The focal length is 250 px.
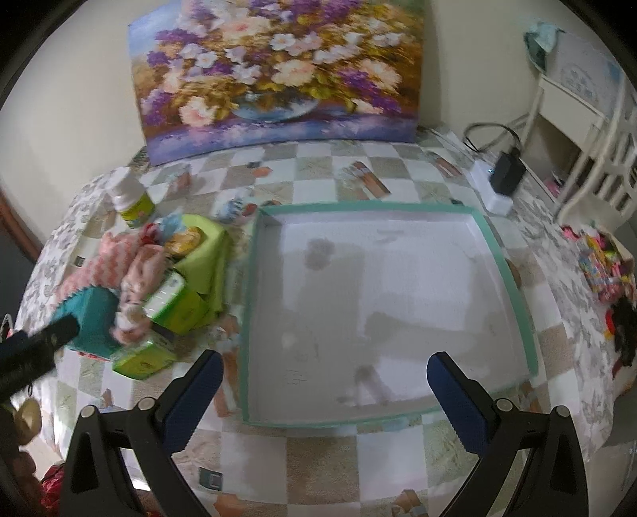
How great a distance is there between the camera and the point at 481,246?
27.9 centimetres

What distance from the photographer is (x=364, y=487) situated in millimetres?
154

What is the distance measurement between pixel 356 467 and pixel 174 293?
0.725ft

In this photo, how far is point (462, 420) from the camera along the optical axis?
6.8cm

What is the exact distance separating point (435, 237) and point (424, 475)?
0.28 m

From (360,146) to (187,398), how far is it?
18.45 inches

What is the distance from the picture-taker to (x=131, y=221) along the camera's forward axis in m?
0.29

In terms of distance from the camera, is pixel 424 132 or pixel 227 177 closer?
pixel 227 177

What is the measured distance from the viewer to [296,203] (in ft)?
1.08

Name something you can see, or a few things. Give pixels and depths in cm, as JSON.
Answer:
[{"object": "teal-rimmed tray", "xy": [513, 286], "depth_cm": 22.6}]

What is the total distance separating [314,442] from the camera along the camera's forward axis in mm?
180

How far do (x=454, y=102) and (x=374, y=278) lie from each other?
525mm

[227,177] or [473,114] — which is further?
[473,114]

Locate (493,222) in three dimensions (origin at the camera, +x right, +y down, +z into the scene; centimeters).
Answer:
(27.8, -9.4, 31.9)

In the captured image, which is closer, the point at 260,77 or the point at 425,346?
the point at 425,346

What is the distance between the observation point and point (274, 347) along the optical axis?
22.5 cm

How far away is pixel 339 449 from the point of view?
17.6 centimetres

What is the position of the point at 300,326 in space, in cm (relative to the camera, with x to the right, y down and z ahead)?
(-2.2, 4.5, 23.7)
